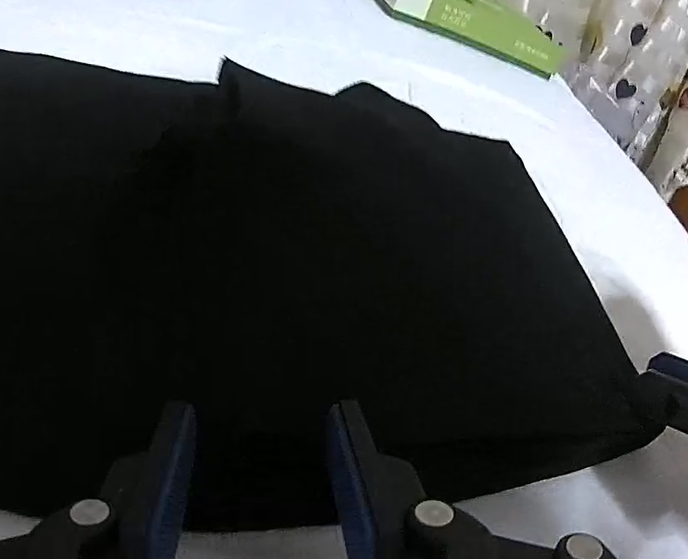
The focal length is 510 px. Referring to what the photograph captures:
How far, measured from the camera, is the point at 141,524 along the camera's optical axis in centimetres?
7.1

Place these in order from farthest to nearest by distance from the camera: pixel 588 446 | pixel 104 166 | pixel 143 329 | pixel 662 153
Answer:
pixel 662 153
pixel 588 446
pixel 104 166
pixel 143 329

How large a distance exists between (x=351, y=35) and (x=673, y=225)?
14.16 inches

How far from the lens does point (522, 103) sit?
18.04 inches

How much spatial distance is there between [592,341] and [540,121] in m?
0.286

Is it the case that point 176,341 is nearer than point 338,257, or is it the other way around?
point 176,341

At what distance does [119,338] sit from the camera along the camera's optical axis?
0.133m

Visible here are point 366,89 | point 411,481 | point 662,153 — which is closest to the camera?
point 411,481

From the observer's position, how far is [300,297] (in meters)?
0.169

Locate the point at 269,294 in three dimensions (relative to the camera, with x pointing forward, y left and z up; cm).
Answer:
(16.4, 2.4, -0.5)

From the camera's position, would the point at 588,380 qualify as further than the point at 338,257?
Yes

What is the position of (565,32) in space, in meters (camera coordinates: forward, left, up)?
(0.755, -0.398, 0.418)

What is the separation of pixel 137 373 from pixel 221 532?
49mm

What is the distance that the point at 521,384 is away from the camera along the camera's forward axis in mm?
189

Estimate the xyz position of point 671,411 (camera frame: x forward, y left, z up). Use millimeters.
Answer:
(174, -137, -52)

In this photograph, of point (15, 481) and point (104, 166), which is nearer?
point (15, 481)

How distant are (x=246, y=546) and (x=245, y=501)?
0.013m

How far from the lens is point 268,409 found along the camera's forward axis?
0.141 metres

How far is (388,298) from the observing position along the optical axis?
186 mm

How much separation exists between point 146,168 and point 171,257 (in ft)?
0.131

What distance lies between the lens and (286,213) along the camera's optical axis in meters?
0.188

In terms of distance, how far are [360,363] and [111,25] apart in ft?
0.874

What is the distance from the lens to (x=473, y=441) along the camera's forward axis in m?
0.164
